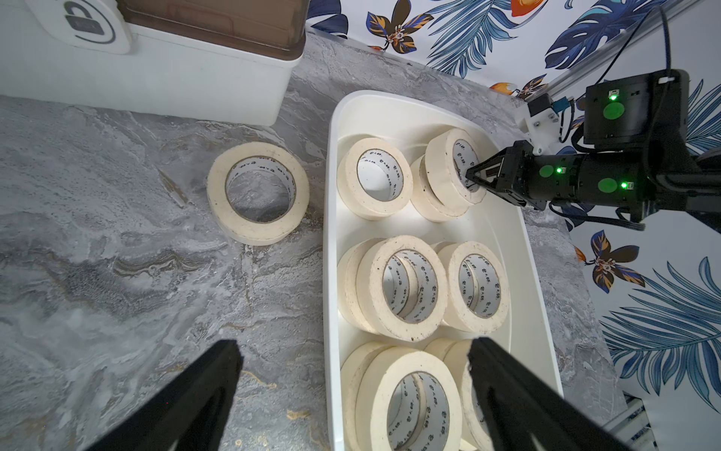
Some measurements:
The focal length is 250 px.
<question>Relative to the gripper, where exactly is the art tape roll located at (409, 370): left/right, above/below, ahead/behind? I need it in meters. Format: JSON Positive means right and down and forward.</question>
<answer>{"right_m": 0.060, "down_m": 0.181, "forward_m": 0.110}</answer>
